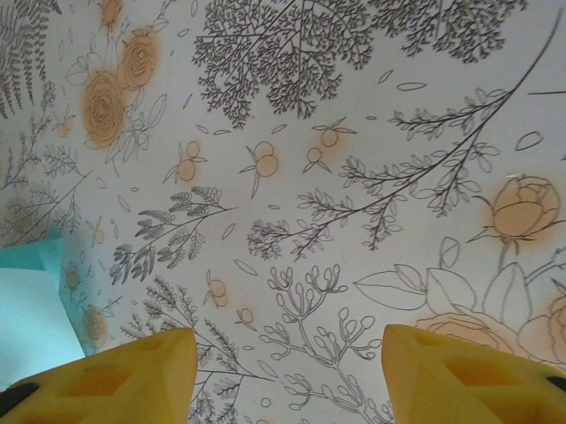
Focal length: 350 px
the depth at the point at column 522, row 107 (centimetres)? Roughly 10.0 cm.
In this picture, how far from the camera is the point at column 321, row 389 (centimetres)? Roughly 14.4 cm.
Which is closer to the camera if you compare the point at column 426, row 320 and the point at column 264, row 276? The point at column 426, row 320.
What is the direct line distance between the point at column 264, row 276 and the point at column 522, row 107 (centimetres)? Roughly 11.2 cm.
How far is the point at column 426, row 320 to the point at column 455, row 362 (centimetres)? Roughly 5.1 cm.
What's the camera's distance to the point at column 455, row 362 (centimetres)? Roughly 7.1 cm.
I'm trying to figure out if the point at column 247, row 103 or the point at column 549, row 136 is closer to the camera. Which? The point at column 549, row 136.
